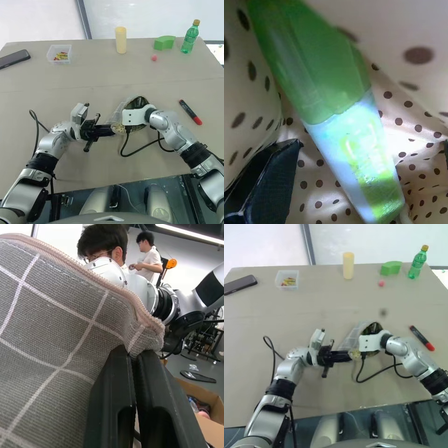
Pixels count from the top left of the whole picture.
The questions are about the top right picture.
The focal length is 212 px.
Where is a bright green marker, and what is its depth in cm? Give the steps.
Location: (328, 78)
Edge pixels: (302, 121), (370, 81)
Apparent size = √((370 − 302)² + (121 − 81)²) = 79 px
Real size ≈ 2.6 cm
Depth = focal length × real size / apparent size = 212 × 2.6 / 79 = 7.0 cm
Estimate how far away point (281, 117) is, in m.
0.087
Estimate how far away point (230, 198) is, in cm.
6.1
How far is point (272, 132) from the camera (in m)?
0.077
